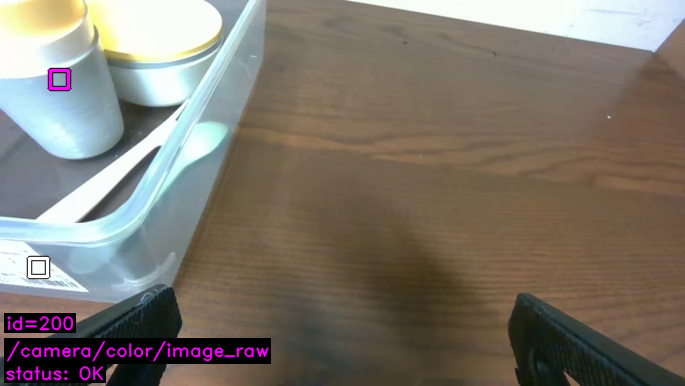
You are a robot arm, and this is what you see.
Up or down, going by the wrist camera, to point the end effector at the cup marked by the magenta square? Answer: Needs to go up.
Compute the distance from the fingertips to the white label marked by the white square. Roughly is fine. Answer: Distance is 17 cm.
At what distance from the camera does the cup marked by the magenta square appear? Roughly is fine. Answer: About 21 cm from the camera.
